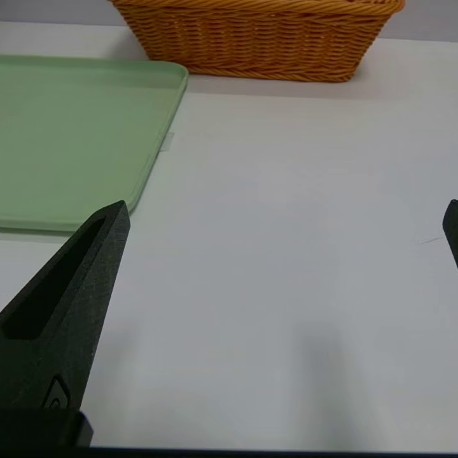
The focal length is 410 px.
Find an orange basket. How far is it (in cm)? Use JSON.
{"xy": [298, 40], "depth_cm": 39.9}
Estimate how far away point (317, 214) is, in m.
0.278
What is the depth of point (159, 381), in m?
0.189
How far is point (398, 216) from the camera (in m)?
0.279
